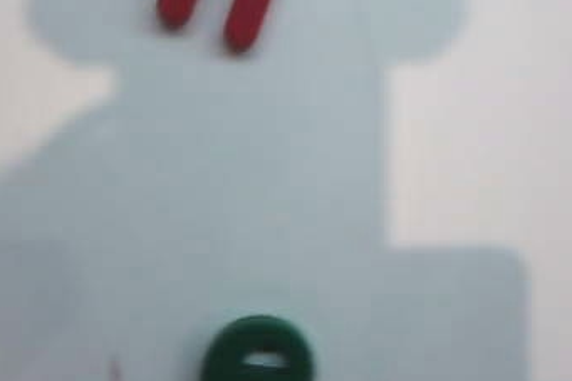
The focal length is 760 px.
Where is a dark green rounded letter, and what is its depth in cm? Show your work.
Position in the image: (234, 380)
Endpoints: (202, 380), (312, 380)
Span in the image = 312 − 202 = 110 px
True span ≈ 2.1 cm
Distance = focal length × true span ÷ span in the image = 760 × 2.1 ÷ 110 = 14.5 cm
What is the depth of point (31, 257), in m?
0.146
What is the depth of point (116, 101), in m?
0.148
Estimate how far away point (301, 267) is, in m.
0.152
